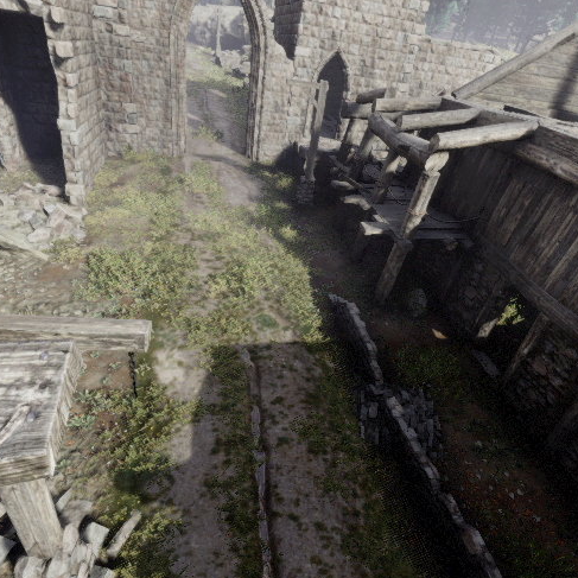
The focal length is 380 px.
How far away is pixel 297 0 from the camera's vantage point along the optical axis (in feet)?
56.2

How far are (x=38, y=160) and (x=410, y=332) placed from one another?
16.7m

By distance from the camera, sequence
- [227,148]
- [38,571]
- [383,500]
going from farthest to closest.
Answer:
[227,148], [383,500], [38,571]

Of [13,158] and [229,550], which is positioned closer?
[229,550]

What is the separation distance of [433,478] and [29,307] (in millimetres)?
9795

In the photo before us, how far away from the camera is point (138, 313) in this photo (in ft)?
32.5

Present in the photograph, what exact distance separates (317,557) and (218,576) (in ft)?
5.05

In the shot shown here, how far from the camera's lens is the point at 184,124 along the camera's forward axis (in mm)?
18169

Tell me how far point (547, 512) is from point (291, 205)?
507 inches

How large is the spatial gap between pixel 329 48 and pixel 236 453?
58.9ft

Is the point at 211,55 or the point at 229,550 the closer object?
the point at 229,550

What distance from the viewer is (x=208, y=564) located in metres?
5.70

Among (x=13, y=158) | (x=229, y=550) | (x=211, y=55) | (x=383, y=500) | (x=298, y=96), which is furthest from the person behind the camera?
(x=211, y=55)

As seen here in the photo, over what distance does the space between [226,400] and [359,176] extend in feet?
31.5

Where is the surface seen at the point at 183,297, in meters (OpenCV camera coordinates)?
(-2.93, 0.23, 10.52)

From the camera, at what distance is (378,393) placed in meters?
8.42

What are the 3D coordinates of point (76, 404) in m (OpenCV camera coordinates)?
(-4.28, 2.32, 7.62)

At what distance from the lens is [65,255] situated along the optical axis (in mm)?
11258

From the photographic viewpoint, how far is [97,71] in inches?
618

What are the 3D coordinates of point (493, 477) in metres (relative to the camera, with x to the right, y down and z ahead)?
(4.14, 3.83, 7.69)

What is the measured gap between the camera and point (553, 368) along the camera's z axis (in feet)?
26.7

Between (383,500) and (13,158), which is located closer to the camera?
(383,500)

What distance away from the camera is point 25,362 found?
3.98 feet
